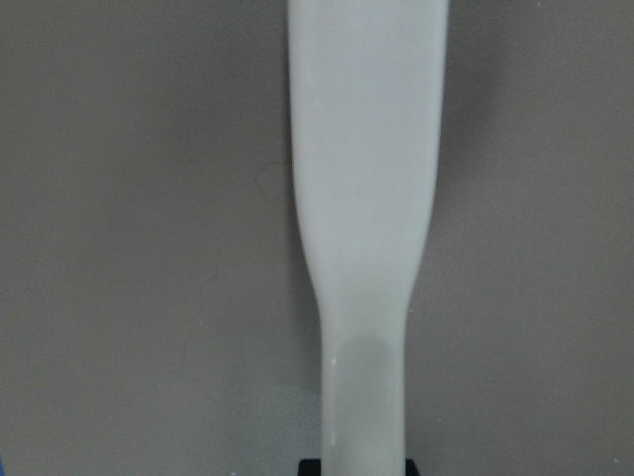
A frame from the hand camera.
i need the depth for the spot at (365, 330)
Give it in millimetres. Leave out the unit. 165
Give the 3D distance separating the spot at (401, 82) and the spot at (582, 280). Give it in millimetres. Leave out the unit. 144
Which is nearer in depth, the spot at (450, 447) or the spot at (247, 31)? spot at (247, 31)
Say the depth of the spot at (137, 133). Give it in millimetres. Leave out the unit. 208
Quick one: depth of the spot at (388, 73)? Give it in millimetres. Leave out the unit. 153
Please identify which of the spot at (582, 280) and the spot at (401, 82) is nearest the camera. spot at (401, 82)
